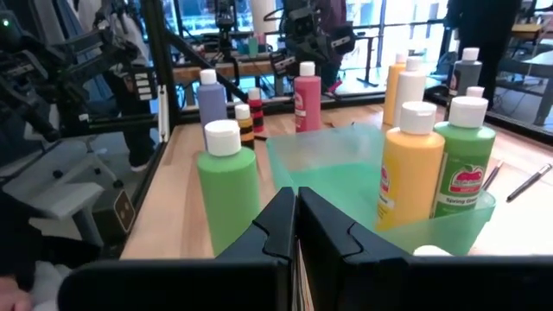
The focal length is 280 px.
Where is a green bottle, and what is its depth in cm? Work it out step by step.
Location: (469, 137)
Edges: (463, 210), (465, 96)
Size in the image = sqrt((465 - 463)^2 + (210 - 96)^2) = 114 px
Actual size: about 10.8 cm
Depth = focal length * actual size / size in the image = 280 * 10.8 / 114 = 26.5 cm
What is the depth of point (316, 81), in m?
0.519
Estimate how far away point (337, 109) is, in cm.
80.0
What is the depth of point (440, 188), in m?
0.267
